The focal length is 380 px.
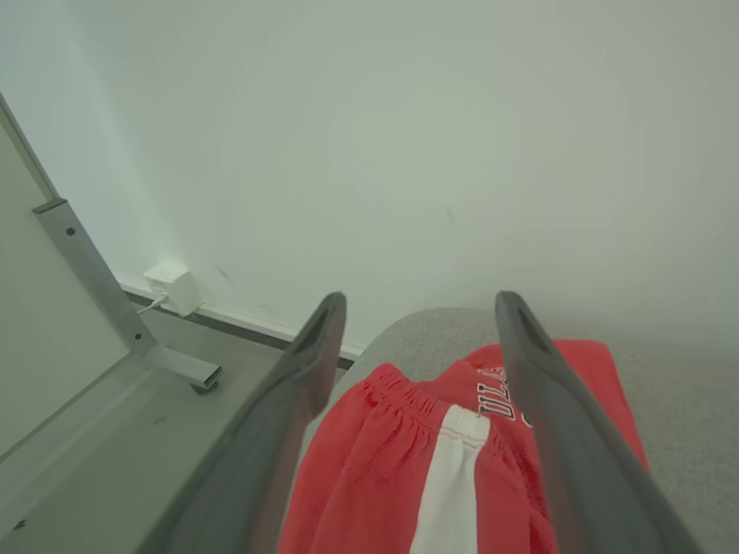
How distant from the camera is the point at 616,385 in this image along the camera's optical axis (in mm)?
241

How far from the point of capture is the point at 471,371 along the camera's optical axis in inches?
9.63

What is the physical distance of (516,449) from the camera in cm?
19.4

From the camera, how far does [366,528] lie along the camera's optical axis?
0.177 metres

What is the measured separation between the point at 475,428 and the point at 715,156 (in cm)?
33.5

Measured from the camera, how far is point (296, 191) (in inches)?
22.00

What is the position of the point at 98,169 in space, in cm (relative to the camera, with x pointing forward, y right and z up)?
(76.1, -50.8, 20.3)

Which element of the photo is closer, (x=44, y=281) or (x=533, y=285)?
(x=533, y=285)

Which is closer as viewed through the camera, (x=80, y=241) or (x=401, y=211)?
(x=401, y=211)

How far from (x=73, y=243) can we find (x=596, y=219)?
0.722 metres

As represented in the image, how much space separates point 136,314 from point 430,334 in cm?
58.1

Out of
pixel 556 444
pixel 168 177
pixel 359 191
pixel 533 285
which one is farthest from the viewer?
pixel 168 177

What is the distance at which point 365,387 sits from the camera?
22.7 centimetres

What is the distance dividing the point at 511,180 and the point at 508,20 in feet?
0.488

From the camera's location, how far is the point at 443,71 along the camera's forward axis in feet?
1.261

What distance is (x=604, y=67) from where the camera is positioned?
31.3 centimetres

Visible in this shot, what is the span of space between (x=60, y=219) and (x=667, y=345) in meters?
0.839

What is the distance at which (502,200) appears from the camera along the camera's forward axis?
416 millimetres

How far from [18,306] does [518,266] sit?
2.301 feet

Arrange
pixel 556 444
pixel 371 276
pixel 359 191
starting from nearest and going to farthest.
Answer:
pixel 556 444
pixel 359 191
pixel 371 276

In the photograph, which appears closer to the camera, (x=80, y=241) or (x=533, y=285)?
(x=533, y=285)

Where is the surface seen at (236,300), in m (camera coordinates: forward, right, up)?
(0.770, -0.258, -0.046)

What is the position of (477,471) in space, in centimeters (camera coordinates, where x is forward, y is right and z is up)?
(18.4, 5.6, -10.2)
